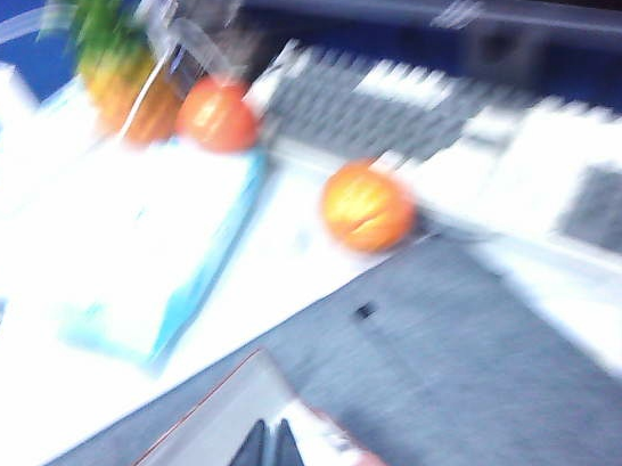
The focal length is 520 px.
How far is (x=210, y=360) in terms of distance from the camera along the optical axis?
403 millimetres

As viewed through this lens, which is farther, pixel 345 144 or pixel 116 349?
pixel 345 144

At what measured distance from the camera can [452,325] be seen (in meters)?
0.34

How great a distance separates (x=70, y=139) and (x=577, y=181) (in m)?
0.52

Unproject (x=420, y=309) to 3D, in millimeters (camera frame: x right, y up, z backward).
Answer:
(76, -53, -358)

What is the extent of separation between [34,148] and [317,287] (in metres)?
0.39

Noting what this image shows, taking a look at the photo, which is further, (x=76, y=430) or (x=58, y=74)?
(x=58, y=74)

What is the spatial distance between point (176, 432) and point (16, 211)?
35.7 cm

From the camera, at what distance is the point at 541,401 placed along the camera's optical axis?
29.7cm

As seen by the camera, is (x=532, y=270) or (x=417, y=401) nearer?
(x=417, y=401)

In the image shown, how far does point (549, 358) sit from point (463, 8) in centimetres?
23.4

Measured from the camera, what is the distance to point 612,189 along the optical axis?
0.39 metres

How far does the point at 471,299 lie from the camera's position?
1.165 feet

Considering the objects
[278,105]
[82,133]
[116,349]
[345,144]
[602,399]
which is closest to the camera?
[602,399]

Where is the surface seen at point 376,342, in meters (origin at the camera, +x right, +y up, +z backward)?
(0.044, -0.074, -0.349)

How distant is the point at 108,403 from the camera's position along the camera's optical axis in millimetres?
395

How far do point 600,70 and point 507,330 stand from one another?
264mm

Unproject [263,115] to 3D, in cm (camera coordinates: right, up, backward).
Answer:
(-5.0, 12.4, -54.5)

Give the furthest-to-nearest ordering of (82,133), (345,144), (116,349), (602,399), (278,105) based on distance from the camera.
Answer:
(82,133)
(278,105)
(345,144)
(116,349)
(602,399)

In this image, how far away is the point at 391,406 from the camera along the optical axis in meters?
0.32

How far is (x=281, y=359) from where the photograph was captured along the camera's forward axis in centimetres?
35.9

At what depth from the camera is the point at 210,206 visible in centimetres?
46.0

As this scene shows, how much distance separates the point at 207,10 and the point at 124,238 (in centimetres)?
26.9
